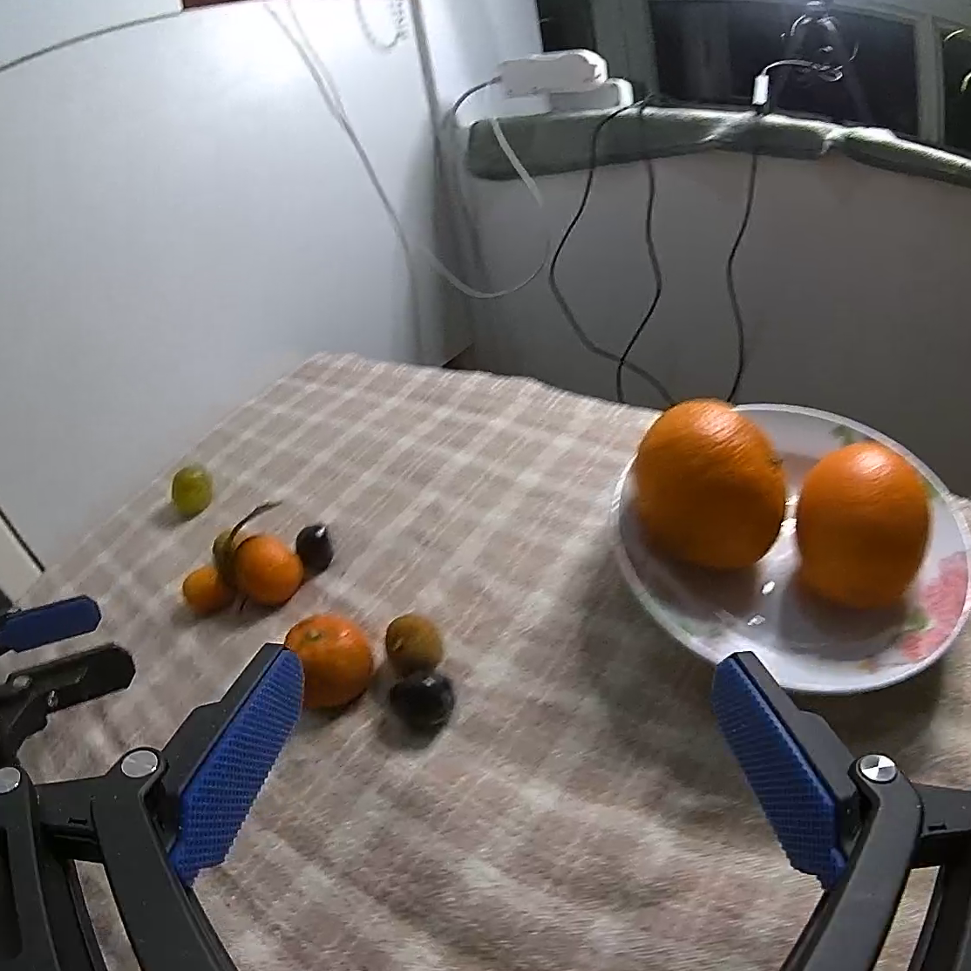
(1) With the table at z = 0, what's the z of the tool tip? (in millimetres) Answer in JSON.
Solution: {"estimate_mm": 82}
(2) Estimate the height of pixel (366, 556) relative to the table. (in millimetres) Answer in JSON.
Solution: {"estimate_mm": 0}
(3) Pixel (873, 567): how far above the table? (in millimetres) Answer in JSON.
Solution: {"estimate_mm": 47}
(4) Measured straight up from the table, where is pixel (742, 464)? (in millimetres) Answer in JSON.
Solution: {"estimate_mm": 69}
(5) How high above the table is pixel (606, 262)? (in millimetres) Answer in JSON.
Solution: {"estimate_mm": 24}
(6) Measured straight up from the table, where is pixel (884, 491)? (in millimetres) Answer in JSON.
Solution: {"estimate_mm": 67}
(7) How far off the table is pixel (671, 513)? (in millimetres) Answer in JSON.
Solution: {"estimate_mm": 50}
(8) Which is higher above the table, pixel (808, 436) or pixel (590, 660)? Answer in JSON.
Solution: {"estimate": "pixel (808, 436)"}
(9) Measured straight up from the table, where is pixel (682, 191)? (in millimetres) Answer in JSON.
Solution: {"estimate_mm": 111}
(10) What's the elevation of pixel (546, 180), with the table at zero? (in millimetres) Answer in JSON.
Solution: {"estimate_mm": 119}
